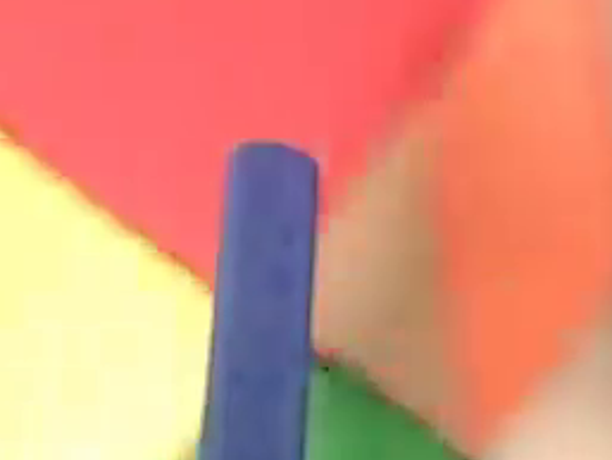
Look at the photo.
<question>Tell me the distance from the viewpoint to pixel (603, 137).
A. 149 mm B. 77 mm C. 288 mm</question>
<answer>A.</answer>
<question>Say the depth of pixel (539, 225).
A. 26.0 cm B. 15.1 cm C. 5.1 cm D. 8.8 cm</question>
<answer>B.</answer>
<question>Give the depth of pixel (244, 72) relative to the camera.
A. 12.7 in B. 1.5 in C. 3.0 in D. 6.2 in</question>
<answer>D.</answer>
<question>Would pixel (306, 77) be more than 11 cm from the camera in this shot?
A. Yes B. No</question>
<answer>A.</answer>
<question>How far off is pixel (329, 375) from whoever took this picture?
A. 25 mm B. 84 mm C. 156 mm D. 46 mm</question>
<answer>C.</answer>
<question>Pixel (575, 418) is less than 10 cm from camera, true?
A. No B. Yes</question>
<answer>A.</answer>
